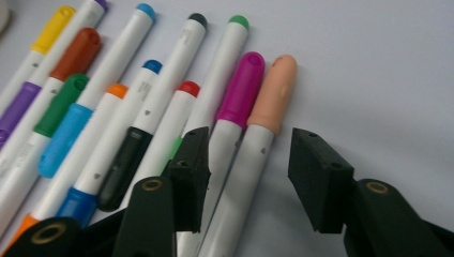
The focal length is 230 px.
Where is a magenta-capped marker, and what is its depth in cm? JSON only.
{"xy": [243, 87], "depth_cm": 13.2}
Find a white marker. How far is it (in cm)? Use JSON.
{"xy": [112, 66], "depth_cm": 15.9}
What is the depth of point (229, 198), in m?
0.114
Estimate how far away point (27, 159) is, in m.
0.144
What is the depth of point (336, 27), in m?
0.148
